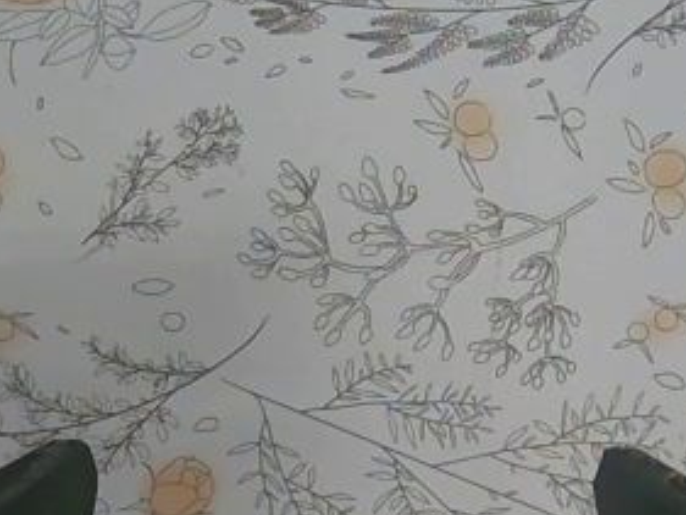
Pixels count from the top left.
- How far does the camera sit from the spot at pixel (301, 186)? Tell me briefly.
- From where the picture was taken, the spot at pixel (301, 186) is about 27 cm away.
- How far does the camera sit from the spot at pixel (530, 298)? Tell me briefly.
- From where the picture was taken, the spot at pixel (530, 298) is about 27 cm away.
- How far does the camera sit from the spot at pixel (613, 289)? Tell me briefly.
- From where the picture was taken, the spot at pixel (613, 289) is about 27 cm away.
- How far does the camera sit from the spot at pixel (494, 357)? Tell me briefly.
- From where the picture was taken, the spot at pixel (494, 357) is about 27 cm away.
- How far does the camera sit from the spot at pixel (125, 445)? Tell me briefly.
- From where the picture was taken, the spot at pixel (125, 445) is about 27 cm away.
